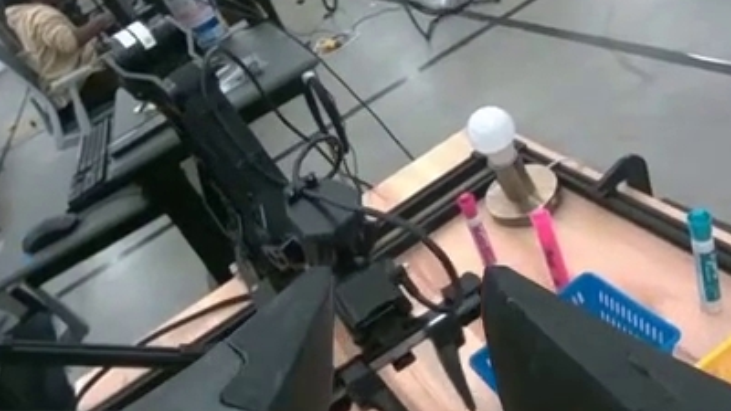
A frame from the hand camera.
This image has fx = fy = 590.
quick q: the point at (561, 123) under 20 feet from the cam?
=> yep
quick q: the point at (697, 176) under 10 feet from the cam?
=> yep
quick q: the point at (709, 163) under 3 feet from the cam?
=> nope
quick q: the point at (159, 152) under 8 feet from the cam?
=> yep
